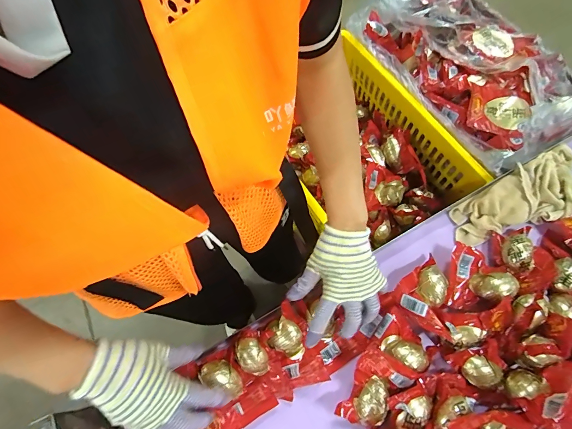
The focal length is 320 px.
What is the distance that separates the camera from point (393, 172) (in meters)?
0.650

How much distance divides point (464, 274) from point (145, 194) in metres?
0.448

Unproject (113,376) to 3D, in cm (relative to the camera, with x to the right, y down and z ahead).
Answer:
(-17.5, 16.8, 35.4)

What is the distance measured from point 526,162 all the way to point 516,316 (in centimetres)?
24.9

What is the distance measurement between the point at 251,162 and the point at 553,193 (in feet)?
1.652

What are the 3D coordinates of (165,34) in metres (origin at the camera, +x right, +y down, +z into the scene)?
(-0.062, -0.095, 0.177)

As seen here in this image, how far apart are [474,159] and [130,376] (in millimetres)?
609

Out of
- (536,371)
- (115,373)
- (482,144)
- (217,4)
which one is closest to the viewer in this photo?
(217,4)

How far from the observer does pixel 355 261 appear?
43.5cm

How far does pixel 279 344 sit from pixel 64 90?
1.244 ft

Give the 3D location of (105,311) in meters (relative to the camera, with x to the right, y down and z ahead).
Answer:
(-0.236, 0.128, 0.454)

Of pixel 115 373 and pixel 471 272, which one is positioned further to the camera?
pixel 471 272

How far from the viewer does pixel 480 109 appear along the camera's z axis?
58.6 cm

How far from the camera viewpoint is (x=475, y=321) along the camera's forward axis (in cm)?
41.7

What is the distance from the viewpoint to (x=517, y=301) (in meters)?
0.431

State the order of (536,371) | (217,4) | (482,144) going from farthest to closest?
(482,144) → (536,371) → (217,4)

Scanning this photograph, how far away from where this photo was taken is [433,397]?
0.417m

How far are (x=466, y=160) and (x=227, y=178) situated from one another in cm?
50.1

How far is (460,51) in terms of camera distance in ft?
2.046

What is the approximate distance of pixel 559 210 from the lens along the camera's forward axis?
1.562 ft

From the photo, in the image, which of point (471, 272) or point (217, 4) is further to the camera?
point (471, 272)

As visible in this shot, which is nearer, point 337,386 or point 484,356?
point 484,356

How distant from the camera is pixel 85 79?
173 mm
